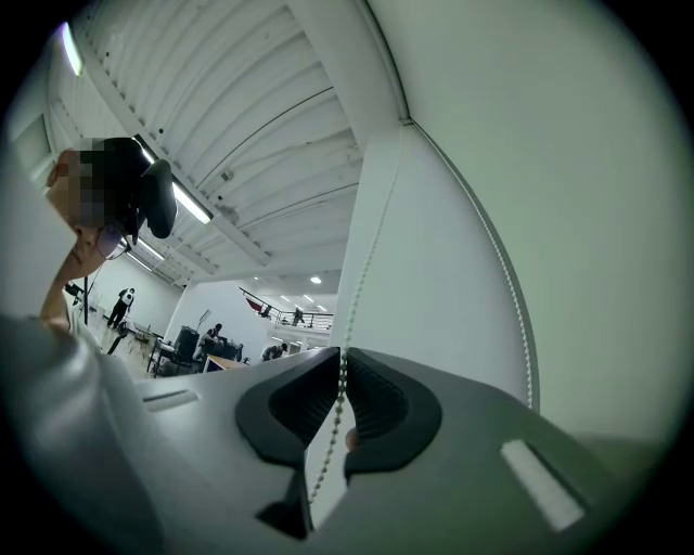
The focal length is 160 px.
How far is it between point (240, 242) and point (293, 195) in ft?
3.313

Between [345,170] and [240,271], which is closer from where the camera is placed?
[345,170]

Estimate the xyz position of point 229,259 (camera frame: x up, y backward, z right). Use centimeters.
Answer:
(21.1, -233.1, -194.1)

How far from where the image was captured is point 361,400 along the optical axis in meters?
0.082

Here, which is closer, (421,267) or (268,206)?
(421,267)

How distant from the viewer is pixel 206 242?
2032mm

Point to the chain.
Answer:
(363, 271)

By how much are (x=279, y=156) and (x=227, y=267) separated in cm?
230.3

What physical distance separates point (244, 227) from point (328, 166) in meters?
1.278

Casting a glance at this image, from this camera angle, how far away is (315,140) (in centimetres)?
89.8

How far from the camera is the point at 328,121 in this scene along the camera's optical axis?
2.580ft

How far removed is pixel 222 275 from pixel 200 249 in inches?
24.09

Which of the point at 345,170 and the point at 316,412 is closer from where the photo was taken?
the point at 316,412

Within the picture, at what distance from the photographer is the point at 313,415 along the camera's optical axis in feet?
0.239

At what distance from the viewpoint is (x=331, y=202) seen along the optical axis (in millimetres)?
1316

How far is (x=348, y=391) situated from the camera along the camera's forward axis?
3.70 inches

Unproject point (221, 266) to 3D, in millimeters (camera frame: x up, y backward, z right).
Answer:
(119, -2593, -2340)

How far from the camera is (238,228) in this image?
1.719 metres
